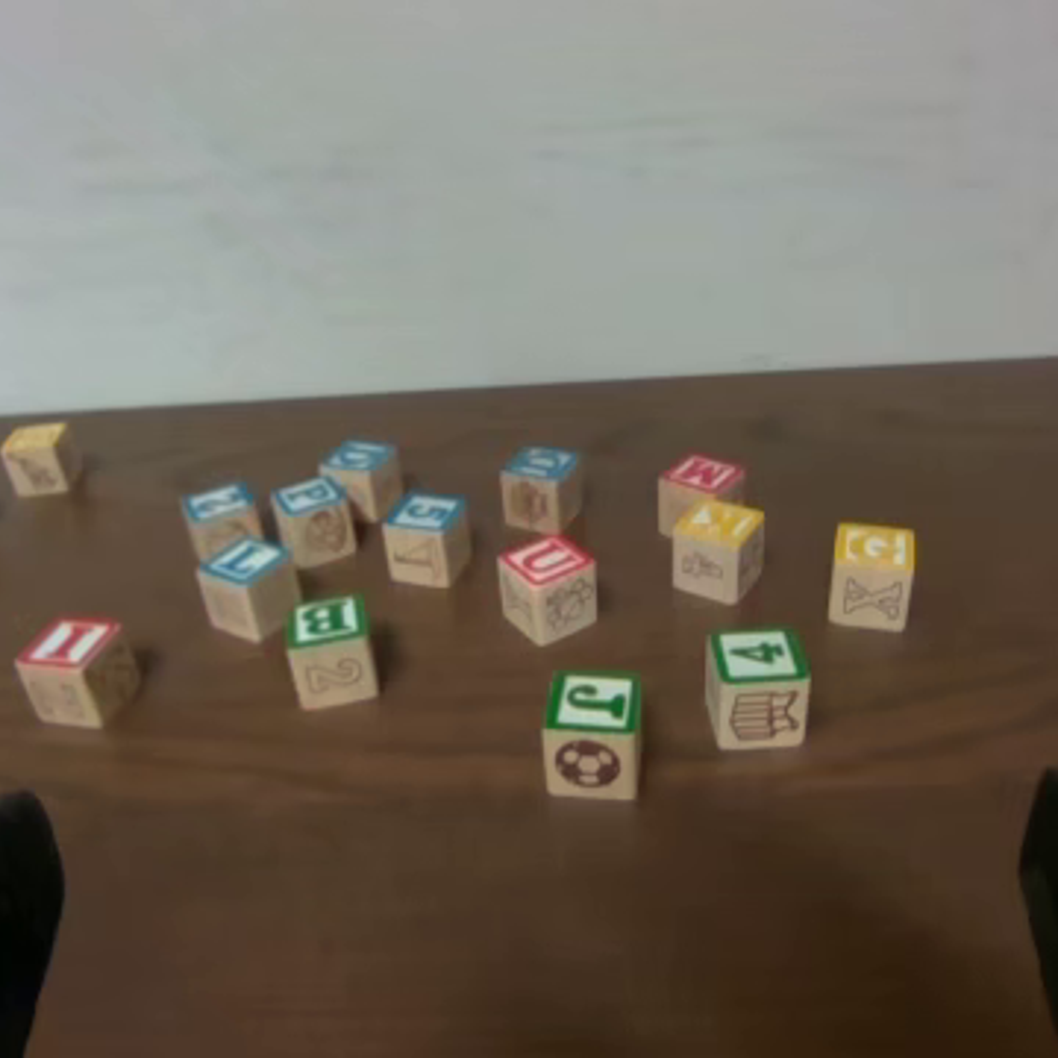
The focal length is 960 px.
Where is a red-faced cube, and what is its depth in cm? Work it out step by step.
Pixel: (80, 680)
Edges: (54, 623), (105, 725)
Size in the image = √((105 − 54)² + (725 − 623)²) = 114 px
Physical size ≈ 4.6 cm
Depth = focal length × physical size ÷ size in the image = 960 × 4.6 ÷ 114 = 38.7 cm
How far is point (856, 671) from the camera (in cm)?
36.7
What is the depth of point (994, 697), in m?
0.35
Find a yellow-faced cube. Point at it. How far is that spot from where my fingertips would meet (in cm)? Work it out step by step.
Where the fingertips would meet: pixel (517, 874), depth ≈ 9.5 cm
Yellow-faced cube: pixel (871, 583), depth ≈ 37.7 cm
Ahead = object depth − fingertip depth = 37.7 − 9.5 = 28.2 cm
Right of the fingertips ≈ 13.9 cm
Down from the fingertips ≈ -1.1 cm
Distance = √(ahead² + right² + down²) = √(28.2² + 13.9² + (-1.1)²) = 31.5 cm
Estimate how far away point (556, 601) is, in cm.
38.7
